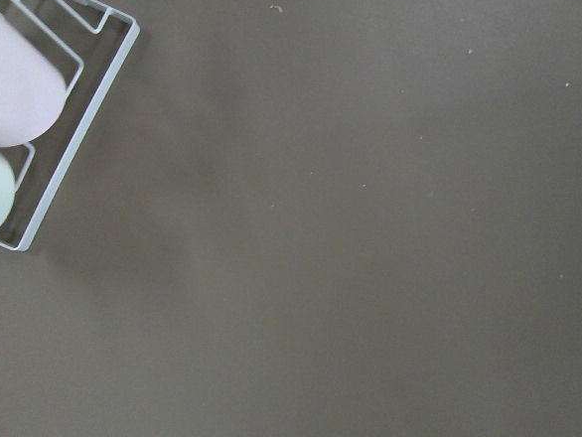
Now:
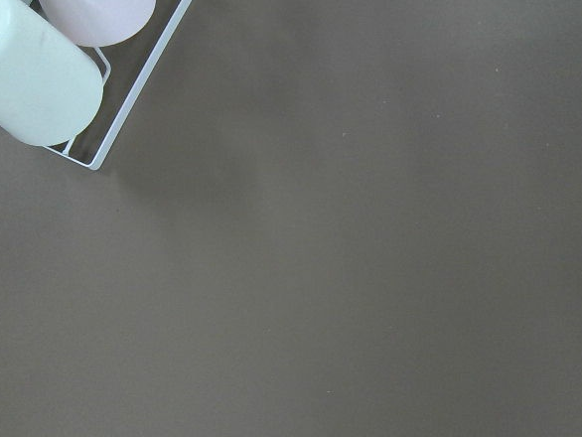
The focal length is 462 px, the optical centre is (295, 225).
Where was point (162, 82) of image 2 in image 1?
[89, 159]
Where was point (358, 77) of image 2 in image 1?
[284, 149]
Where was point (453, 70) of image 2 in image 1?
[378, 139]
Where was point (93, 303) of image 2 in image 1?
[25, 384]
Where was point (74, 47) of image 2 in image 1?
out of view
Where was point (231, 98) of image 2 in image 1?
[159, 174]
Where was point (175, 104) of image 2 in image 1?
[103, 181]
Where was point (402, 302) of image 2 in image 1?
[331, 372]
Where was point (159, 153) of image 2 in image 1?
[87, 231]
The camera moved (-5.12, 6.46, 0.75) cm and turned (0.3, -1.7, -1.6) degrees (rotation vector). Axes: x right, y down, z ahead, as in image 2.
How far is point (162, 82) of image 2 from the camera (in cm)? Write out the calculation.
In image 1: (89, 159)
Lens distortion: small
Corrected for the turn = (89, 159) rotated by (-0.3, 1.7, 1.6) degrees = (107, 157)
Parallax in y = 157 - 82 = 75 px
Pixels from centre = 157 - 225 = -68 px
Depth = (focal length * move down - pixels from centre * move ahead) / parallax = (462 * 6.46 - (-68) * 0.75) / 75 = (2984.52 - (-51)) / 75 = 3035.52 / 75 = 40.5 cm
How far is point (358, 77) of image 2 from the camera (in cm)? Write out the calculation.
In image 1: (284, 149)
Lens distortion: small
Corrected for the turn = (284, 149) rotated by (-0.3, 1.7, 1.6) degrees = (300, 151)
Parallax in y = 151 - 77 = 74 px
Pixels from centre = 151 - 225 = -74 px
Depth = (focal length * move down - pixels from centre * move ahead) / parallax = (462 * 6.46 - (-74) * 0.75) / 74 = (2984.52 - (-55.5)) / 74 = 3040.02 / 74 = 41.1 cm
